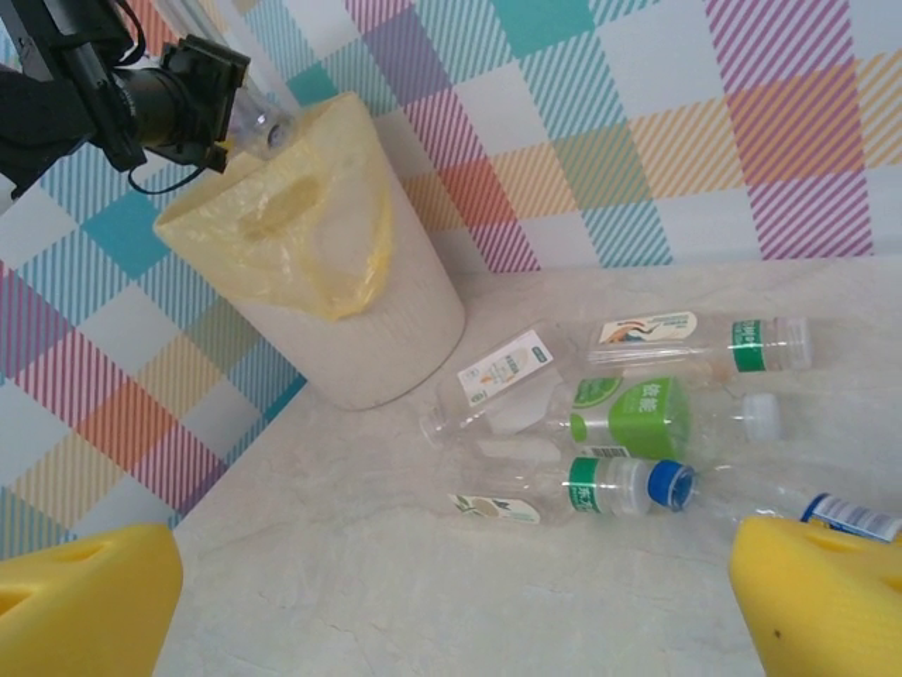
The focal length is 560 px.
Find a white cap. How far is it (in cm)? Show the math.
Position in the image: (763, 423)
Edges: (761, 394), (761, 440)
Size in the image = 440 - 394 = 46 px
Real size: about 3.1 cm
Depth = focal length * real size / size in the image = 560 * 3.1 / 46 = 37.7 cm
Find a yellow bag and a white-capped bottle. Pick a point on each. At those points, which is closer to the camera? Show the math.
Yellow bag: at (289, 232), depth: about 51.6 cm
White-capped bottle: at (691, 344), depth: about 42.5 cm
Depths: 42.5 < 51.6
Closer: white-capped bottle
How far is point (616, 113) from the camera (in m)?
0.521
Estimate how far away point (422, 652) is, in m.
0.402
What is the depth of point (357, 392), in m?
0.659
